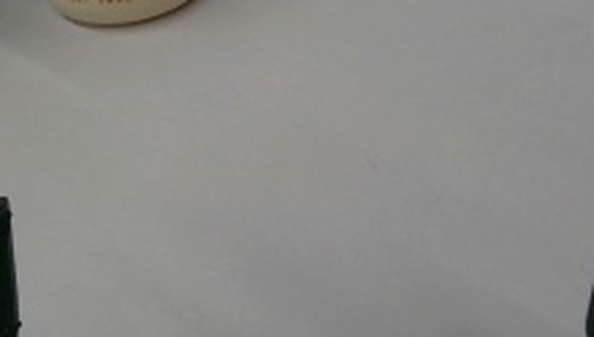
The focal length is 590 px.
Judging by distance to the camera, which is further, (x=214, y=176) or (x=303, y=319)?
(x=214, y=176)

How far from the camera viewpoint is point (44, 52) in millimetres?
309

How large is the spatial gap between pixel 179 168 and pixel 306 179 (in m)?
0.053

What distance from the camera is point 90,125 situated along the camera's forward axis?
264 mm

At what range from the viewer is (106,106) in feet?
0.900

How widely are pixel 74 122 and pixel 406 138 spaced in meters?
0.151

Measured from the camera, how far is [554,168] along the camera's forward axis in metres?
0.233

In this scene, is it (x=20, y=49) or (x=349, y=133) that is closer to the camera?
(x=349, y=133)

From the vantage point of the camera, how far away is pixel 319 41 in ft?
0.993

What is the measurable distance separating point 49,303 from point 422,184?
0.473ft

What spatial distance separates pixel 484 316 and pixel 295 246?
6.6 cm

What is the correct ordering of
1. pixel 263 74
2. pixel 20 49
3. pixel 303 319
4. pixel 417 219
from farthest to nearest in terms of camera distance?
pixel 20 49
pixel 263 74
pixel 417 219
pixel 303 319

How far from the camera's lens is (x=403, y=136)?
0.251 meters

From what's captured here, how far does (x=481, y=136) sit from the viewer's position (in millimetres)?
248

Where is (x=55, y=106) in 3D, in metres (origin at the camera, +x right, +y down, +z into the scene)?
(-0.118, -0.030, 0.276)

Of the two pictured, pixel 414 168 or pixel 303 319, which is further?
pixel 414 168

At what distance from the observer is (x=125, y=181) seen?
9.40 inches

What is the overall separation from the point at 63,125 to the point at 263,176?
10.2 centimetres

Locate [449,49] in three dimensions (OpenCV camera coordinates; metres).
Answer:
(0.073, -0.057, 0.292)

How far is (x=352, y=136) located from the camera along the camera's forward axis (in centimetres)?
25.2

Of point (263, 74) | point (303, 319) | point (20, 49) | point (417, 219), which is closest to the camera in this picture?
point (303, 319)

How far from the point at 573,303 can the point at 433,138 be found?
8.5 cm

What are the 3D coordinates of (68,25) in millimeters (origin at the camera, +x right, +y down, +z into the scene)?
(-131, -82, 327)
